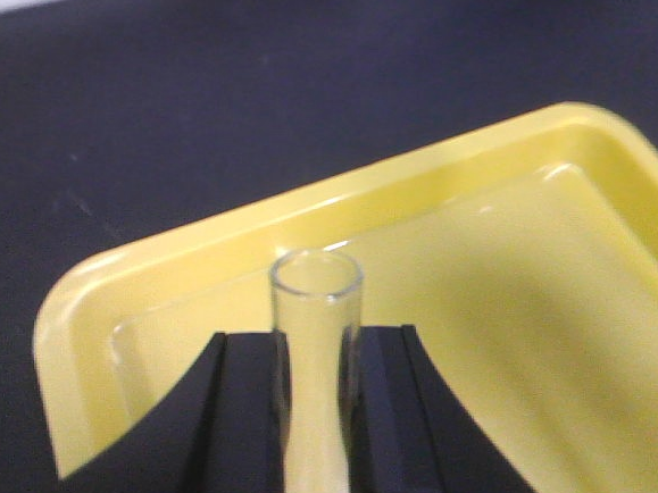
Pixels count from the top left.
Looking through the camera, the spot at (538,222) is about 32.8 centimeters away.
The distance between the lens and the spot at (522,126) is 32.4 centimeters.
The depth of the spot at (166,185) is 31.5 centimeters.
